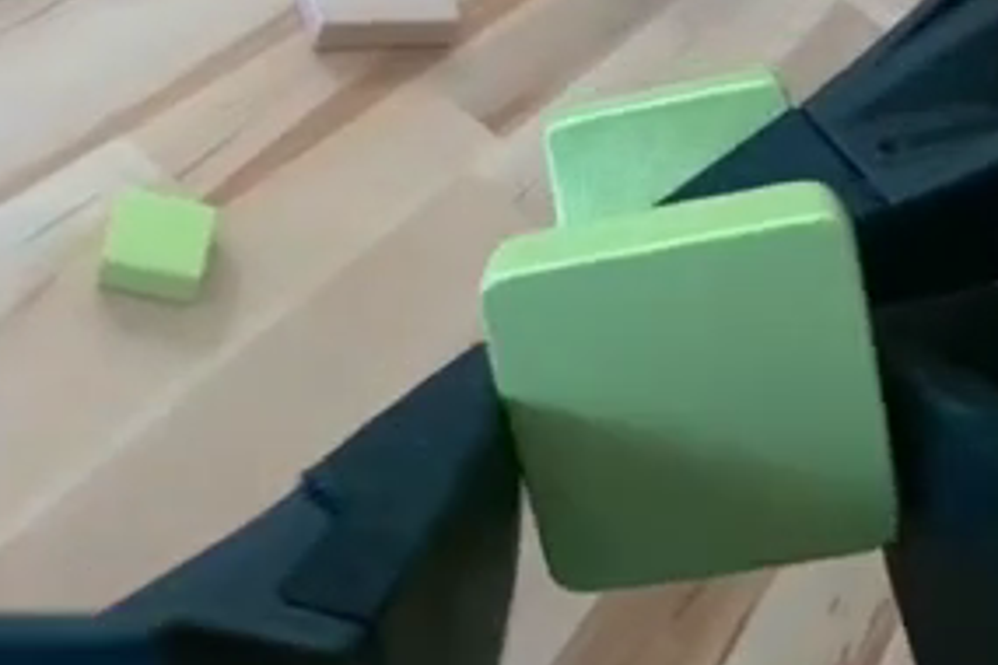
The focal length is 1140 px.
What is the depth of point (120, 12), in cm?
42.6
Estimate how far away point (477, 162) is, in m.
0.447
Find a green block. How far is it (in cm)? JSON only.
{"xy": [695, 379], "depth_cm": 9.5}
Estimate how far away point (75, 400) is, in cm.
33.2
